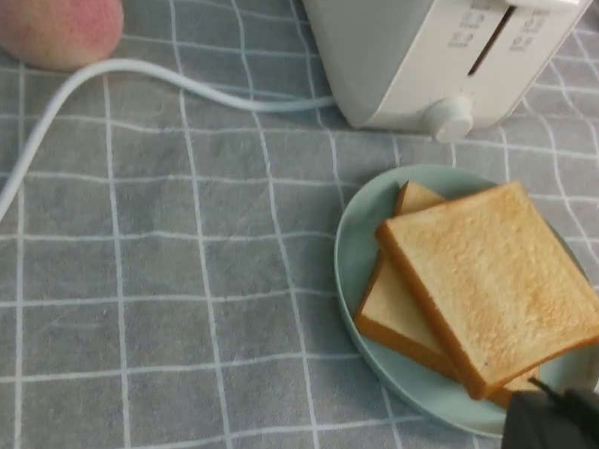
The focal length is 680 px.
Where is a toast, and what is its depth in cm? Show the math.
Pixel: (490, 277)
Edge pixels: (444, 201), (545, 361)
Span in the image = √((545 − 444)² + (361 − 201)²) = 189 px
Real span ≈ 10.8 cm
Distance from the camera = focal length × real span / span in the image = 680 × 10.8 / 189 = 38.9 cm
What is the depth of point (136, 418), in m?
0.327
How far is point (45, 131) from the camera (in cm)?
38.1
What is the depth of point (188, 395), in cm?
34.3
